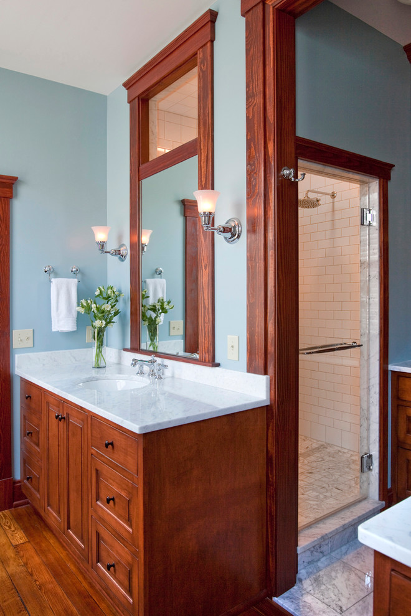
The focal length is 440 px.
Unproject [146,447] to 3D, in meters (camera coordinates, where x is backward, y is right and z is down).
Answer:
(-1.58, -0.21, 0.51)

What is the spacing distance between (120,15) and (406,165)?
1921 mm

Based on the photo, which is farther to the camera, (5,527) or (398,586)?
(5,527)

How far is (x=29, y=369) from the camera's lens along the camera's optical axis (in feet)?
9.80

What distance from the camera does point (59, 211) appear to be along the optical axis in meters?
3.13

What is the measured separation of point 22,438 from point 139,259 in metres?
1.44

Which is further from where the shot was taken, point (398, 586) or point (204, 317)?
point (204, 317)

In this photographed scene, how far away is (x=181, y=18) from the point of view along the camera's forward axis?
238 centimetres

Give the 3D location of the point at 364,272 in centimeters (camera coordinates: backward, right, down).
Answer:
(-264, 96, -21)

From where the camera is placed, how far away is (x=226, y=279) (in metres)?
2.19

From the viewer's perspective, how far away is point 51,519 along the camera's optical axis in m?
2.43

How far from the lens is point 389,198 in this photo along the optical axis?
8.75ft

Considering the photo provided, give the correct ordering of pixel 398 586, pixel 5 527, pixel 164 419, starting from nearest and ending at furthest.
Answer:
1. pixel 398 586
2. pixel 164 419
3. pixel 5 527

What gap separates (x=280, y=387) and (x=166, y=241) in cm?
119

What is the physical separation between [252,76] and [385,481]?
7.71 ft

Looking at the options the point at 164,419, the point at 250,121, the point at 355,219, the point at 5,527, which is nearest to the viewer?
the point at 164,419

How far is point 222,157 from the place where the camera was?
7.29 ft

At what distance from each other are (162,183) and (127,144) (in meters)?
0.63

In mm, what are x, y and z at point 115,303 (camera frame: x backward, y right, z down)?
(-3049, -630, -33)

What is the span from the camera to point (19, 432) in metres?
2.96

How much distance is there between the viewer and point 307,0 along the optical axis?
188cm

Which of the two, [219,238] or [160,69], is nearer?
[219,238]

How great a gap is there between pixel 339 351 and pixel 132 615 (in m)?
2.45
